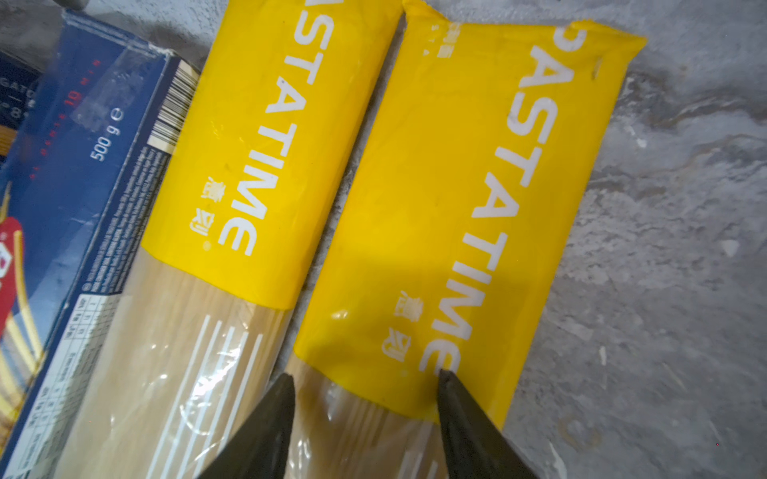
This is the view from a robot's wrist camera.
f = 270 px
**Question:** In a left-right mirrored copy of this photo, which side shows the blue Barilla pack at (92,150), right or left?
A) right
B) left
**Answer:** A)

**Question:** Would a small move of the gripper to the camera's left take it farther from the blue Barilla pack?
A) yes
B) no
**Answer:** B)

